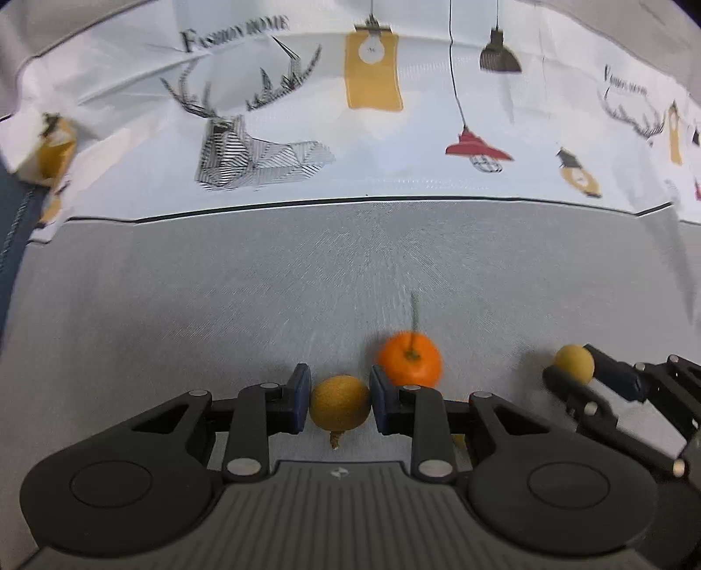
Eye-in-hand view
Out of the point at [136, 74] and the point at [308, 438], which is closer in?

The point at [308, 438]

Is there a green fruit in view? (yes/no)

No

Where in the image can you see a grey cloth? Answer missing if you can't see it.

[218, 315]

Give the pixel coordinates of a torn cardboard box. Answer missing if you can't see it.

missing

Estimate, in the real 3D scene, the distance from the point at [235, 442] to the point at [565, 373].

18.0 cm

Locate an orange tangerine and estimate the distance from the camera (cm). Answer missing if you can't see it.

[408, 359], 17.4 cm

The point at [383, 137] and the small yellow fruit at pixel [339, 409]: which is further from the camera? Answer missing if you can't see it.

The point at [383, 137]

